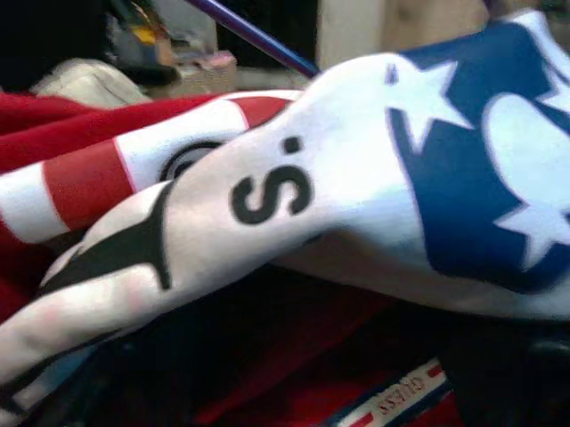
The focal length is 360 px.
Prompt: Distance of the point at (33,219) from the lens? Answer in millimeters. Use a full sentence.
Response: From where the picture was taken, the point at (33,219) is about 68 millimeters away.

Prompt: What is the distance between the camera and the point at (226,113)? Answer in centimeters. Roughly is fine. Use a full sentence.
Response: Looking through the camera, the point at (226,113) is about 7 centimeters away.

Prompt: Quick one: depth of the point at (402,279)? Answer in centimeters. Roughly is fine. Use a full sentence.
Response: Measured from the camera, the point at (402,279) is 6 centimeters away.

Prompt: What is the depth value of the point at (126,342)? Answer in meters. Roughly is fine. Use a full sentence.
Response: The point at (126,342) sits 0.07 meters from the camera.

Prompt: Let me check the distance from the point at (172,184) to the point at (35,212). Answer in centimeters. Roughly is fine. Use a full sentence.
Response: The actual distance between the point at (172,184) and the point at (35,212) is close to 3 centimeters.

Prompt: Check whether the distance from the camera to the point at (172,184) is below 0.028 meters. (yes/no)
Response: No

